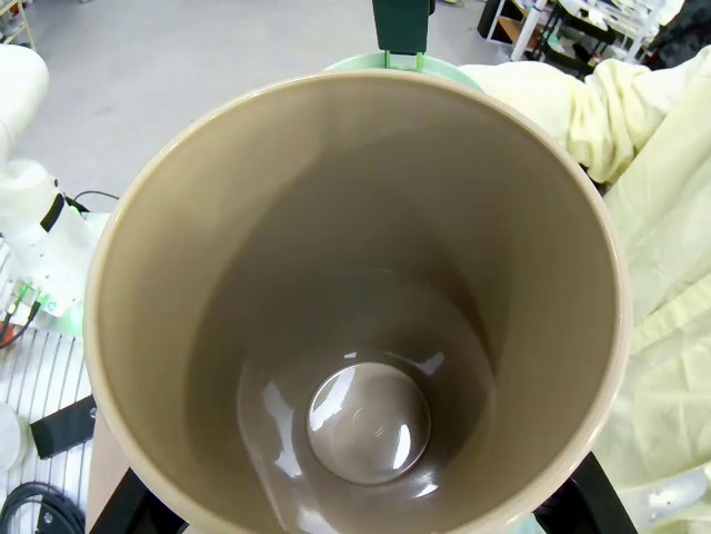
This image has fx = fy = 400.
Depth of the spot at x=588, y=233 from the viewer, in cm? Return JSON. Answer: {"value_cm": 6.3}
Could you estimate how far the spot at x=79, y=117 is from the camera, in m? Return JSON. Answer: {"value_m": 1.717}
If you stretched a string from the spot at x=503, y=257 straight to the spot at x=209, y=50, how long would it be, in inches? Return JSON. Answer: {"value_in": 103.3}
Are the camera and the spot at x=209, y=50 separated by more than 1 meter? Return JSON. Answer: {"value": true}
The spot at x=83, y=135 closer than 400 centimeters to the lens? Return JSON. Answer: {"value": true}
